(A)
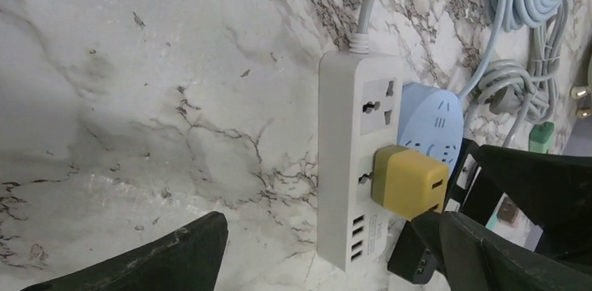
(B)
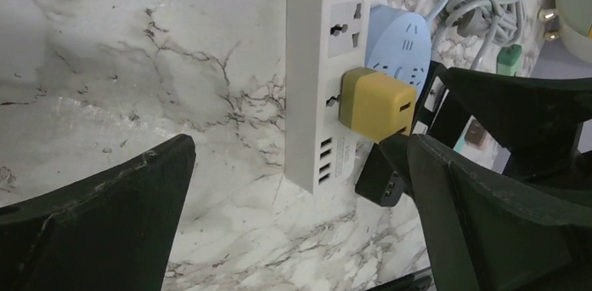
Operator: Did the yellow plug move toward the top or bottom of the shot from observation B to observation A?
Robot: bottom
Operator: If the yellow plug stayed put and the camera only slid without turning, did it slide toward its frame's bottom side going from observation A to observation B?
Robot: yes
